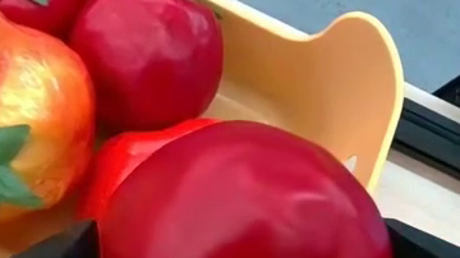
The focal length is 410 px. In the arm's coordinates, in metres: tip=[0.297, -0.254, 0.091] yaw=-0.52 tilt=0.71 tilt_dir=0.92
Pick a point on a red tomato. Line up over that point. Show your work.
Red tomato: at (245, 243)
Spot straight below the gripper: (239, 239)
Gap right in the picture ≈ -0.005 m
Gap up in the picture ≈ -0.006 m
Picture right, in the arm's axes = (cos(yaw), sin(yaw)) = (cos(-0.52), sin(-0.52)) = (0.868, -0.497)
Picture up, in the arm's axes = (-sin(yaw), cos(yaw)) = (0.497, 0.868)
Move = gap right × picture right + gap up × picture up = -0.005 × (0.868, -0.497) + (-0.006) × (0.497, 0.868) = (-0.007, -0.003) m
New position = tip + move = (0.297, -0.254) + (-0.007, -0.003) = (0.290, -0.257) m
Length of the move = √((-0.007)² + (-0.003)²) = 0.008 m
Lined up before moving (within 0.02 m)? 0.008 < 0.02, so yes
